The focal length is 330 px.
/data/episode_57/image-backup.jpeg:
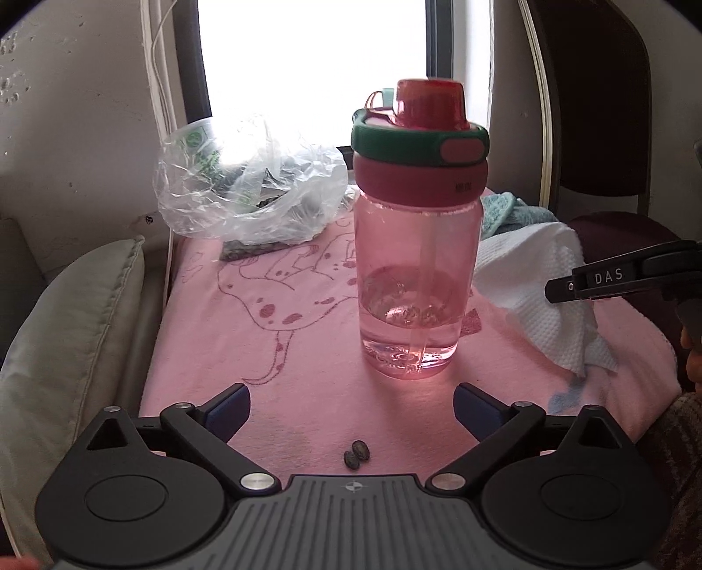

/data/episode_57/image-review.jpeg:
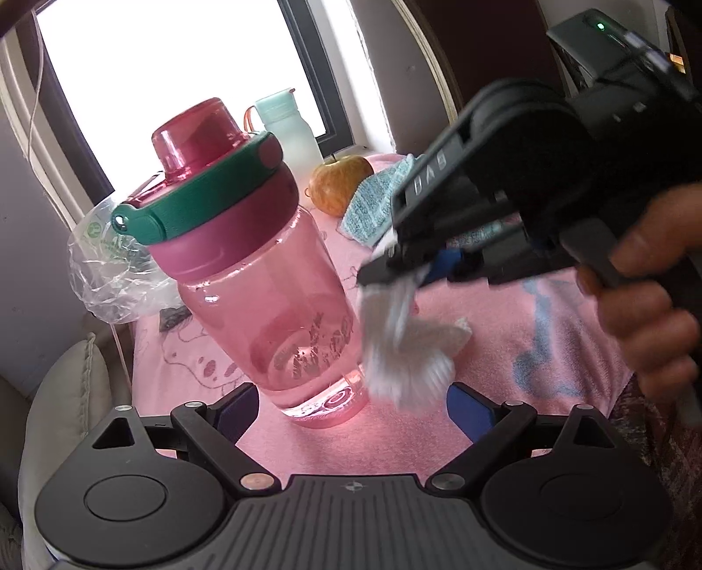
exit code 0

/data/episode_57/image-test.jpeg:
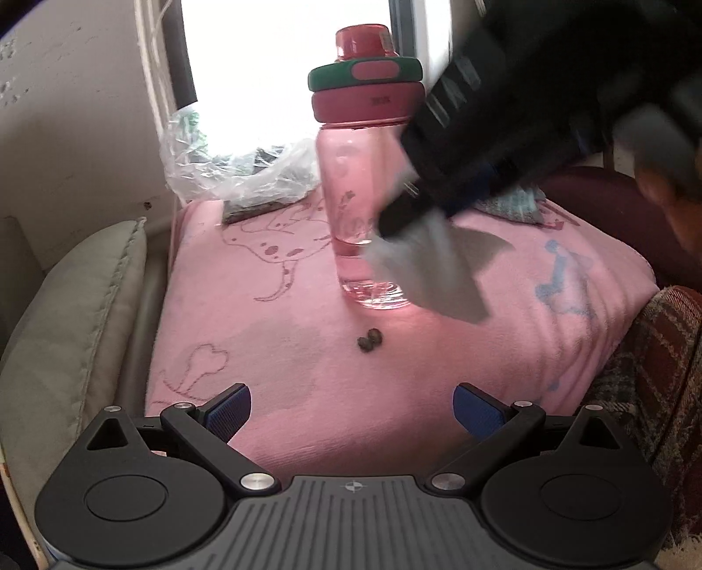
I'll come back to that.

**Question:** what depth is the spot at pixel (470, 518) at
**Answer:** 4.6 cm

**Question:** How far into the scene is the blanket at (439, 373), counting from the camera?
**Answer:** 17.9 cm

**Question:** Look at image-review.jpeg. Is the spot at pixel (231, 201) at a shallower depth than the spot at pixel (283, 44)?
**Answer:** yes

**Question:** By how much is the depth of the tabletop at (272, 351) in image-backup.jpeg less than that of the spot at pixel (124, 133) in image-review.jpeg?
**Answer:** 15.3 cm

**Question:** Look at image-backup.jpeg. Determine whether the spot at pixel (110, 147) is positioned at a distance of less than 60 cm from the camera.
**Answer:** yes

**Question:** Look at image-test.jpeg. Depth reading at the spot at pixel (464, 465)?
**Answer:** 6.4 cm

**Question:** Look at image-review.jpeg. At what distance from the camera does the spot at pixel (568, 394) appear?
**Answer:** 13.9 cm

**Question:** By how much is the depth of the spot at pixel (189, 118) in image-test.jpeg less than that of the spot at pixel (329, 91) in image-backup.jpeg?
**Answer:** 22.2 cm

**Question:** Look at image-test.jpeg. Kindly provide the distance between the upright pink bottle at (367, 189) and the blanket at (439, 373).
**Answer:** 11.1 cm

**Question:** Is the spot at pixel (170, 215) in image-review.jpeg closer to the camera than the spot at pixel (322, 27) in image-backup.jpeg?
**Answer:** yes

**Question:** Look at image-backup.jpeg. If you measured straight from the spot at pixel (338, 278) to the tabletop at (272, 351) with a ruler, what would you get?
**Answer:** 10.1 cm

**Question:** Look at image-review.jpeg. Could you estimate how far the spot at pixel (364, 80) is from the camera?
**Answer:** 41.9 cm

